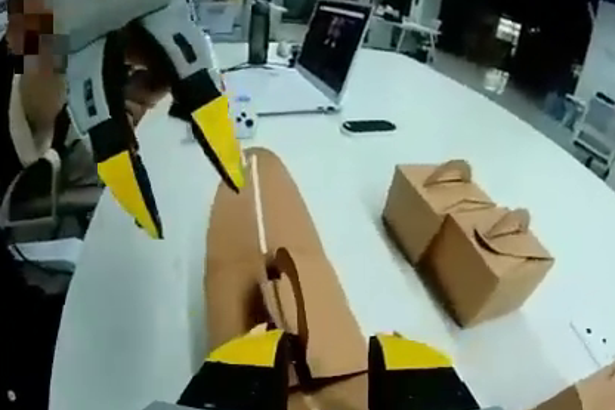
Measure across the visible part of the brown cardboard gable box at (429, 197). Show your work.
True size: about 12.7 cm
Edges: (389, 229), (470, 166)
Size in the image = sqrt((470 - 389)^2 + (229 - 166)^2) = 103 px
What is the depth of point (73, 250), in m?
0.423
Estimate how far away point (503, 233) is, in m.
0.277
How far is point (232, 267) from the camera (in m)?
0.206
